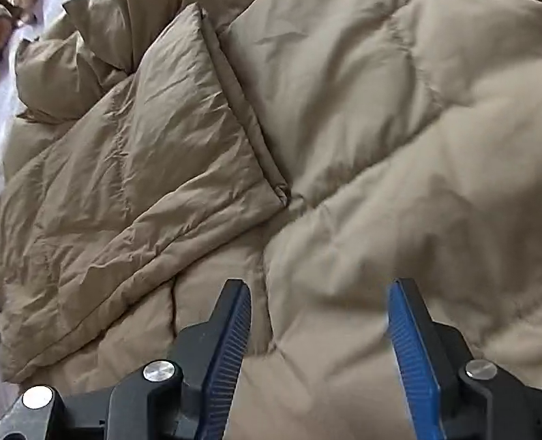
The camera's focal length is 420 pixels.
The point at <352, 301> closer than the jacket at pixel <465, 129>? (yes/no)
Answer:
no
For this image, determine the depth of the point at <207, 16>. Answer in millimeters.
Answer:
around 241 mm
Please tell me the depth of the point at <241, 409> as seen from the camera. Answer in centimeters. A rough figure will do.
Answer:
around 17 cm
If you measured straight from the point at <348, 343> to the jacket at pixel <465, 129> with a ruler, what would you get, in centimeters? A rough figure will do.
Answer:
around 9 cm
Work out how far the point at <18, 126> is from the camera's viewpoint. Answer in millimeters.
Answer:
around 341 mm
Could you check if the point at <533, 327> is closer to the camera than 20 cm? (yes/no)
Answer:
yes
